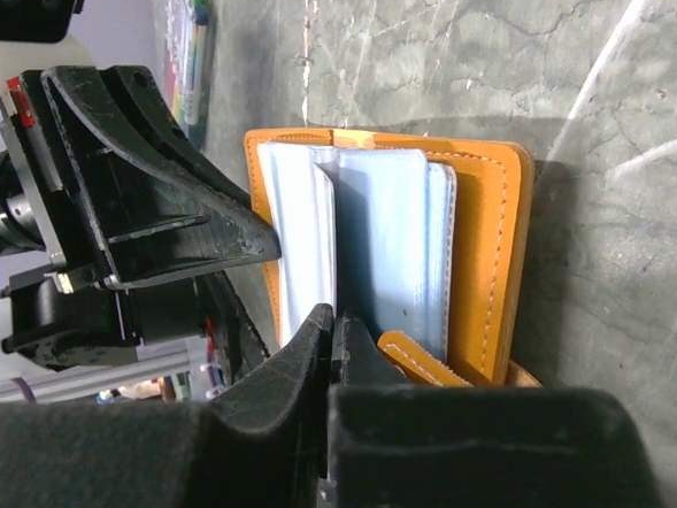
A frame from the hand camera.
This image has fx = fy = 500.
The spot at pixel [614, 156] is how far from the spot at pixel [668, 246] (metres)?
0.017 m
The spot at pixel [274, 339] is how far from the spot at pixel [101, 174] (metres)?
0.133 m
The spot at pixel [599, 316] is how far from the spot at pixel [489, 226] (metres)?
0.026 m
